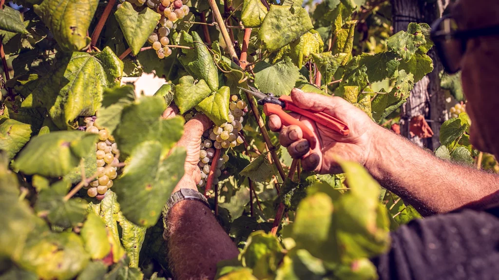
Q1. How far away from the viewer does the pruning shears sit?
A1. ~72.5cm.

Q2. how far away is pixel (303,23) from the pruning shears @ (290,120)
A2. ~14.9cm.

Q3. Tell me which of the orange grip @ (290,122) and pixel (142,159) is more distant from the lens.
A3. The orange grip @ (290,122).

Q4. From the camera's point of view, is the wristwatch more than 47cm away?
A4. Yes.

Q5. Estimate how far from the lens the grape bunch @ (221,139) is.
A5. ~79.2cm.

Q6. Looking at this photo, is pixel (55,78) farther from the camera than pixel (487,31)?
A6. Yes.

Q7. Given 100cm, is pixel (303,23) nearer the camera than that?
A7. Yes.

